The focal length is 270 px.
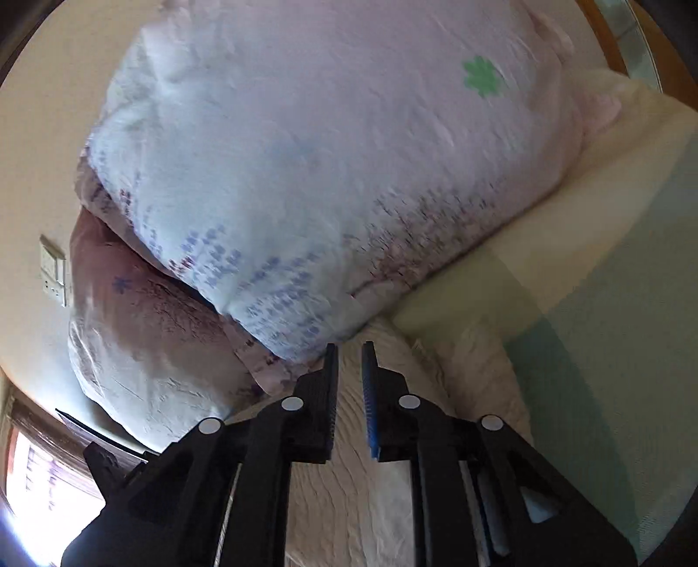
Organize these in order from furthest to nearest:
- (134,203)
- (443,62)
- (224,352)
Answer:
(224,352) → (134,203) → (443,62)

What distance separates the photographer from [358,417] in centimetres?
14.6

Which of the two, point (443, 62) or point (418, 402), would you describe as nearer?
point (418, 402)

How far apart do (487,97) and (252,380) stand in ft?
1.251

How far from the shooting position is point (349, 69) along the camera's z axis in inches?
4.22

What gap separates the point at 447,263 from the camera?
0.678 ft

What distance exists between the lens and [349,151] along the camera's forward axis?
139 millimetres

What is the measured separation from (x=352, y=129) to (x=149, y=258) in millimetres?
242

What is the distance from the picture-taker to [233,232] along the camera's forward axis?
0.176 meters

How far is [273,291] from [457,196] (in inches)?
6.01

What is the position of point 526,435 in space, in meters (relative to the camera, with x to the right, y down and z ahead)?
(0.085, 0.072, 0.093)

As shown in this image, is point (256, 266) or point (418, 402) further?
point (256, 266)

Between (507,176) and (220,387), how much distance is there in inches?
14.96

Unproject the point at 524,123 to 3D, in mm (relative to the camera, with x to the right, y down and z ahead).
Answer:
(113, -104, 123)

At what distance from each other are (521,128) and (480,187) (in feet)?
0.173

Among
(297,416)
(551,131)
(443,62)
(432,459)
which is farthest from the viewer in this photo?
(551,131)

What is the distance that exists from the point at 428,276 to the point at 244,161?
6.42 inches

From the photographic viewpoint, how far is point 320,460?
6.8 cm

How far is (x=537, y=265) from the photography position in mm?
143

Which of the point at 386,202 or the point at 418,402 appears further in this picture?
the point at 386,202

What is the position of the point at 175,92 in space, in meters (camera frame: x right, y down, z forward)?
(-0.114, -0.126, 0.114)

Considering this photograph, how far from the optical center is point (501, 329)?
0.487ft

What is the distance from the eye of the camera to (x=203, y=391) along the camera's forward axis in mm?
305
